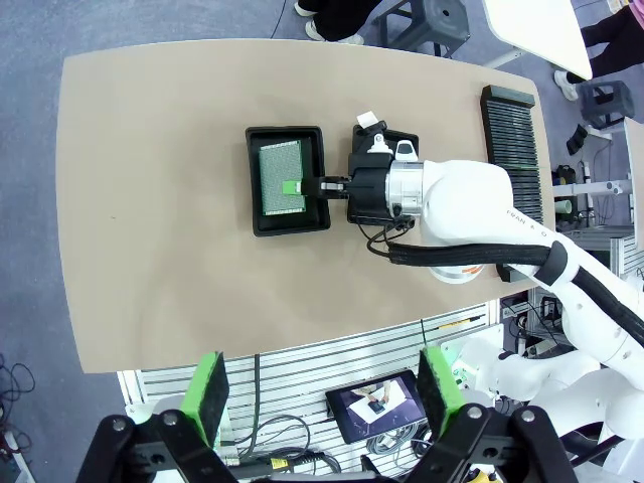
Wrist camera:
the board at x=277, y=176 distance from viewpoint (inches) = 24
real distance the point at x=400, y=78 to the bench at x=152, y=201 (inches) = 22
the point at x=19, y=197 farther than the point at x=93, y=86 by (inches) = 24
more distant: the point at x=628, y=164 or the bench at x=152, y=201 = point at x=628, y=164
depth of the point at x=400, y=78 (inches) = 28
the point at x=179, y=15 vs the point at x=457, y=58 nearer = point at x=179, y=15
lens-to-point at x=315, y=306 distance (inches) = 27
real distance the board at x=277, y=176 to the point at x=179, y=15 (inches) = 51
